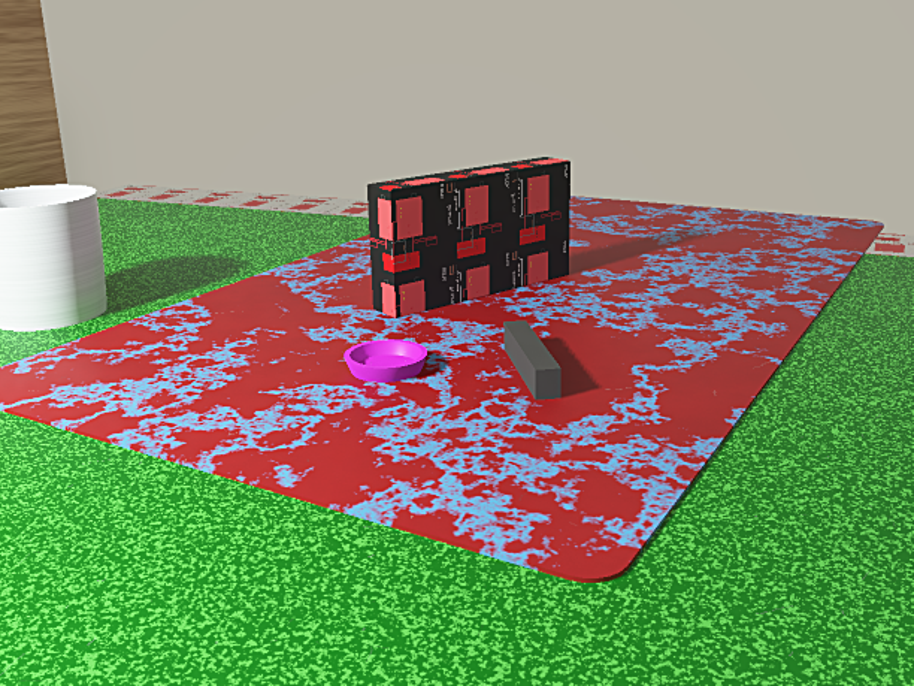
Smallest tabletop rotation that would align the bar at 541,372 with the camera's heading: 9°
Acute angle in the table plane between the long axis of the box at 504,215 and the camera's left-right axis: 38°
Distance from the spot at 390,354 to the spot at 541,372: 4.5 inches
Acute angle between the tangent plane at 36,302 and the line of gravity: 4°
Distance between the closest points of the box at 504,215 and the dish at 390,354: 2.9 inches
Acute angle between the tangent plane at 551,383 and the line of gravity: 0°
